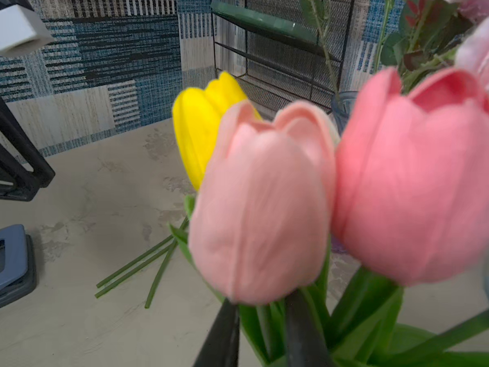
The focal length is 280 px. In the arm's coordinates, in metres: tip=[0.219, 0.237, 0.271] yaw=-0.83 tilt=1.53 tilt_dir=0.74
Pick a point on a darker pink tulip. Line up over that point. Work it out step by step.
Darker pink tulip: at (416, 182)
Where the gripper would land: (262, 336)
Offset right in the picture ≈ 0.024 m
Offset up in the picture ≈ -0.014 m (measured parallel to the ground, though from here the point appears above the landing spot)
Picture right, in the arm's axes = (cos(yaw), sin(yaw)) = (cos(-0.83), sin(-0.83)) = (0.675, -0.738)
Picture up, in the arm's axes = (-sin(yaw), cos(yaw)) = (0.738, 0.675)
Move = offset right · picture right + offset up · picture up = 0.024 · (0.675, -0.738) + (-0.014) · (0.738, 0.675) = (0.006, -0.027) m
Target = tip + move = (0.219, 0.237) + (0.006, -0.027) = (0.225, 0.210) m
Distance to move = √(0.006² + (-0.027)²) = 0.028 m
Lined up already (within 0.02 m)? 0.028 ≥ 0.02, so no
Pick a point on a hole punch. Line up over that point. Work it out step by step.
Hole punch: at (2, 270)
Where the gripper would land: (262, 336)
Offset right in the picture ≈ -0.327 m
Offset up in the picture ≈ 0.184 m
Picture right, in the arm's axes = (cos(yaw), sin(yaw)) = (cos(-0.83), sin(-0.83)) = (0.675, -0.738)
Picture up, in the arm's axes = (-sin(yaw), cos(yaw)) = (0.738, 0.675)
Move = offset right · picture right + offset up · picture up = -0.327 · (0.675, -0.738) + 0.184 · (0.738, 0.675) = (-0.085, 0.366) m
Target = tip + move = (0.219, 0.237) + (-0.085, 0.366) = (0.134, 0.603) m
Distance to move = √((-0.085)² + 0.366²) = 0.376 m
Lined up already (within 0.02 m)? 0.376 ≥ 0.02, so no
